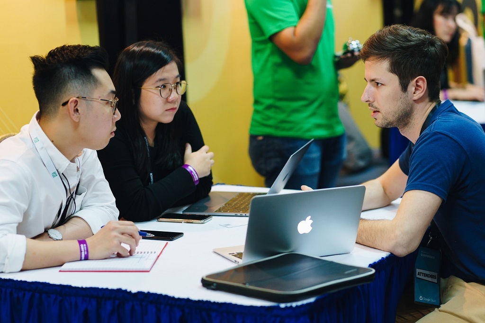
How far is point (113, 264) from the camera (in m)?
2.673
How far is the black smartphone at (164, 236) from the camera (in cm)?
287.8
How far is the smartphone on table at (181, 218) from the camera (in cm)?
305.4
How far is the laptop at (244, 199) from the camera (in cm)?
314.7
